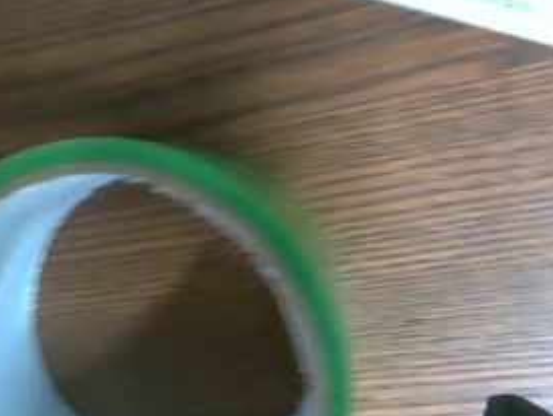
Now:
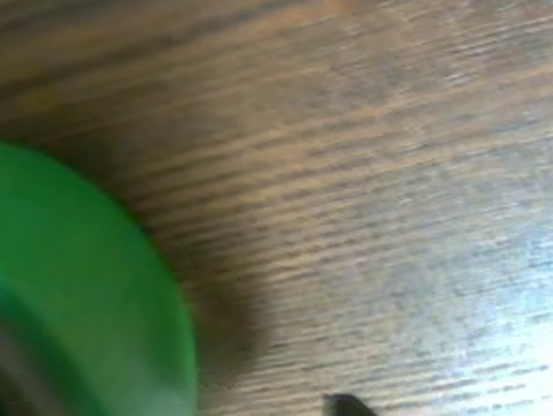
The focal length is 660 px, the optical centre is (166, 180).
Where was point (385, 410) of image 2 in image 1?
[501, 379]
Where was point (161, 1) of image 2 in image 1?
[346, 59]
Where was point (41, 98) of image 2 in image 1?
[251, 122]
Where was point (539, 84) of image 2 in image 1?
out of view
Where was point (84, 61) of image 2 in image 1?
[285, 98]
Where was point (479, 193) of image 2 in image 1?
out of view
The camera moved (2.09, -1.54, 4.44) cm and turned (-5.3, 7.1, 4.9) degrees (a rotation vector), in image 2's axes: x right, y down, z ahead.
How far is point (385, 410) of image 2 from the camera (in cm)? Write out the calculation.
Same point in image 1: (501, 379)
Lens distortion: small
Corrected for the turn = (501, 379) rotated by (5.3, -7.1, -4.9) degrees = (410, 282)
Parallax in y = 282 - 410 = -128 px
Pixels from centre = 282 - 180 = 102 px
Depth = (focal length * move down - pixels from centre * move ahead) / parallax = (660 * (-1.54) - 102 * 4.44) / (-128) = (-1016.4 - 452.88) / (-128) = -1469.28 / (-128) = 11.5 cm
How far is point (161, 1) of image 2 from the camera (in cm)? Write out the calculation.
Same point in image 1: (346, 59)
Lens distortion: small
Corrected for the turn = (346, 59) rotated by (5.3, -7.1, -4.9) degrees = (250, -13)
Parallax in x = 250 - 161 = 89 px
Pixels from centre = 250 - 166 = 84 px
Depth = (focal length * move right - pixels from centre * move ahead) / parallax = (660 * 2.09 - 84 * 4.44) / 89 = (1379.4 - 372.96) / 89 = 1006.44 / 89 = 11.3 cm
